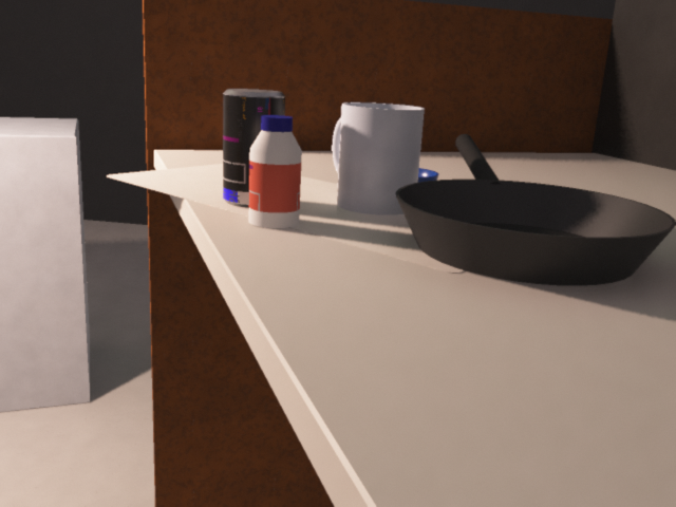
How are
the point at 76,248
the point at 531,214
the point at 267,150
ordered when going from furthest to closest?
the point at 76,248, the point at 531,214, the point at 267,150

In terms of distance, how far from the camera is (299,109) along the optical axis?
3.884 feet

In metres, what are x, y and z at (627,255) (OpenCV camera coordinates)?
(0.222, 0.001, 0.516)

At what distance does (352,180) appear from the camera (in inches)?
28.76

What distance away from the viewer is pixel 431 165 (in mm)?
1111

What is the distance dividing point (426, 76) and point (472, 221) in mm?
620

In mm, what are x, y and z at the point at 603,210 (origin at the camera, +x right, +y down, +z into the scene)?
(262, -42, 665)

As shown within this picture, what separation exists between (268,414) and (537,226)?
804mm

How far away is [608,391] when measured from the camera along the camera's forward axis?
0.36 m

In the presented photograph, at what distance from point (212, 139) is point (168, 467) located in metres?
0.63

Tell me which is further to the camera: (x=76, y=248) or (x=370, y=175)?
(x=76, y=248)

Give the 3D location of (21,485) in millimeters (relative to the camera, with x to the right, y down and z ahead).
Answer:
(-722, 529, 1538)

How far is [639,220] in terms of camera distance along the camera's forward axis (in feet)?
2.04

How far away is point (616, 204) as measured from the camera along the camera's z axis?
65.7 cm

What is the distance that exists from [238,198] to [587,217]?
14.23 inches

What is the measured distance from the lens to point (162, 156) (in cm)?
104.1

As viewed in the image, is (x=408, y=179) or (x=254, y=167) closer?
(x=254, y=167)

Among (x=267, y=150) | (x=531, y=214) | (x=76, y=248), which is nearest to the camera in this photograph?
(x=267, y=150)

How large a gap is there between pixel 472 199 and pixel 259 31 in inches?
23.19

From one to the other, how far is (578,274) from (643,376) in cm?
15.1

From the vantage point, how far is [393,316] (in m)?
0.44

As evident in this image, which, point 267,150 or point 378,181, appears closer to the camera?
point 267,150

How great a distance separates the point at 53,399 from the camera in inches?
73.58
